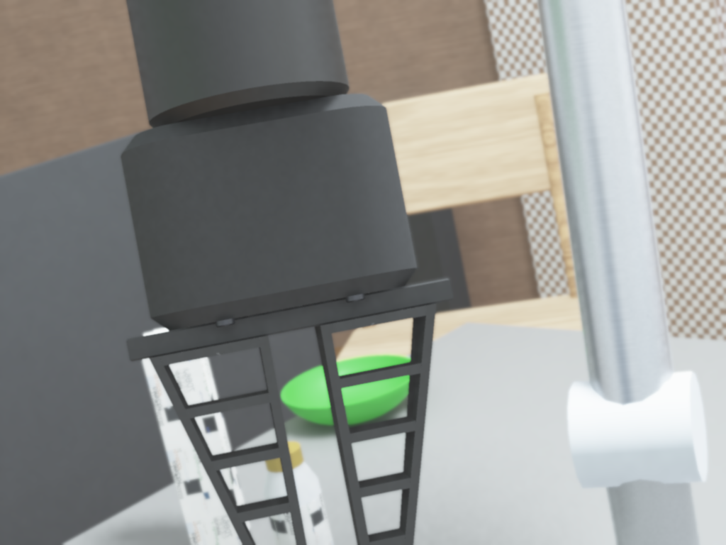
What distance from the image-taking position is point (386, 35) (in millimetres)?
3585

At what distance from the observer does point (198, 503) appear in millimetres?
1108

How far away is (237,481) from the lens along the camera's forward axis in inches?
44.67

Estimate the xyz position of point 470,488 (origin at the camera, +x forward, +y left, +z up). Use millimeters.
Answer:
(1130, -92, -186)

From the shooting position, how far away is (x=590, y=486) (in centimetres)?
80.0

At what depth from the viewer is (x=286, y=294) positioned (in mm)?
336

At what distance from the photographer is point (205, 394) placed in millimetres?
1084

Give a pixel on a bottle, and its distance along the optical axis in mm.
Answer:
(306,498), 1020 mm

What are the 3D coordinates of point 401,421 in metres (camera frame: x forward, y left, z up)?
(0.349, -0.010, -0.040)

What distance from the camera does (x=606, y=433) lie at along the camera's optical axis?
77.8 cm

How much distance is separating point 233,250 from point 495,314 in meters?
1.975

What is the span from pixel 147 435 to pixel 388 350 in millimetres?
697

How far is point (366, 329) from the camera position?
236.9 centimetres

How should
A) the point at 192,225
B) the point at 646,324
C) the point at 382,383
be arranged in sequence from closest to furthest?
the point at 192,225 < the point at 646,324 < the point at 382,383

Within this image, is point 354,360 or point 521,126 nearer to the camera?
point 354,360

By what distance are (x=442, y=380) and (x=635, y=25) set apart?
1909mm

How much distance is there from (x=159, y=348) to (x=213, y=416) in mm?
761

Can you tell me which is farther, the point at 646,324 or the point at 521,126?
the point at 521,126
